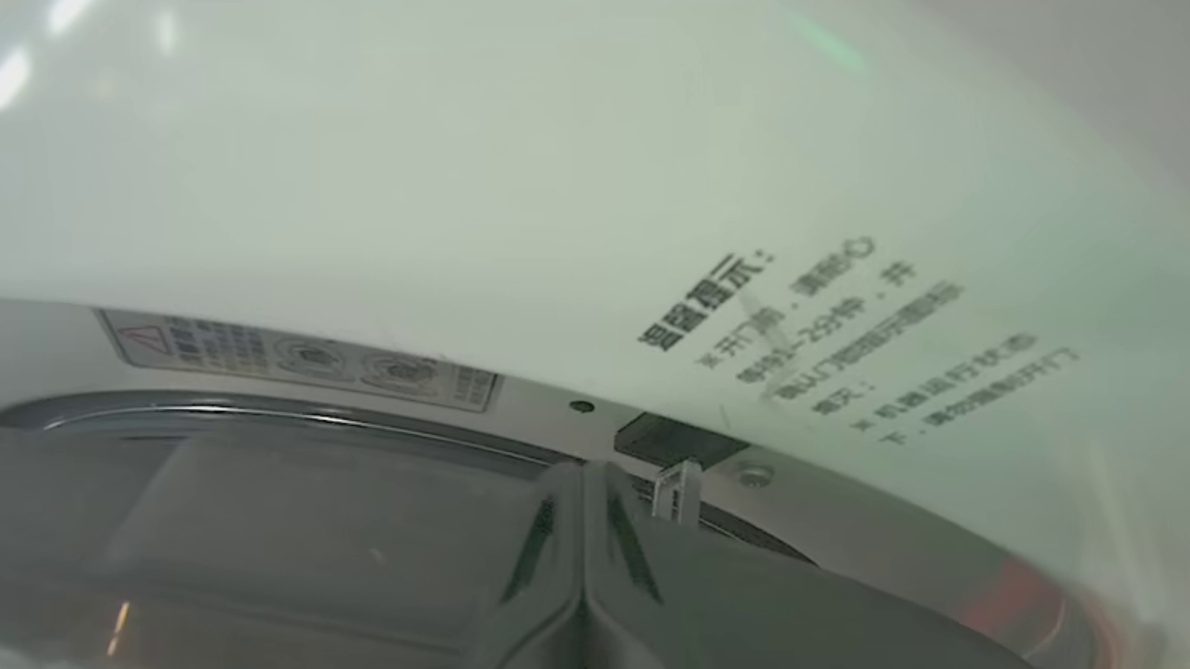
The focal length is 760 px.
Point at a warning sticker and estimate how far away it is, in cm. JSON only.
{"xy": [171, 343], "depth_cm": 15.0}
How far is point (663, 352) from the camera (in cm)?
9.7
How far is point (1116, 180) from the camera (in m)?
0.071
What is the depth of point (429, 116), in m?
0.071
